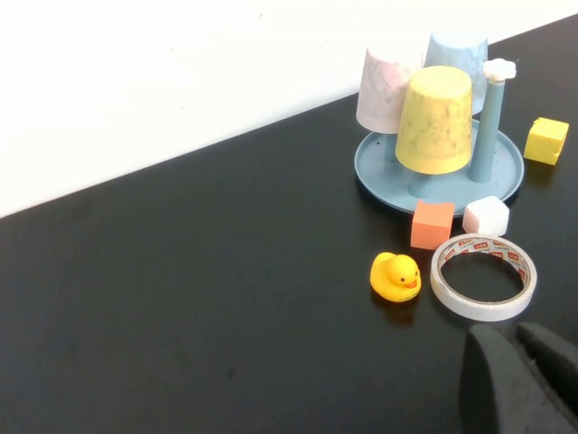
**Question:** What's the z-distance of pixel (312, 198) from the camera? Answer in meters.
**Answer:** 0.692 m

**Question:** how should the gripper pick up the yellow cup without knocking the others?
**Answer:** grip gently, lift straight up

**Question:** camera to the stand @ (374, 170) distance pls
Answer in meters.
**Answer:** 0.717 m

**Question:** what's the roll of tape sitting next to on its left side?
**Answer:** the yellow rubber duck

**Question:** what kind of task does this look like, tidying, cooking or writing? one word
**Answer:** tidying

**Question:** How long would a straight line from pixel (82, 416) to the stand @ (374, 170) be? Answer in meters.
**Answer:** 0.434 m

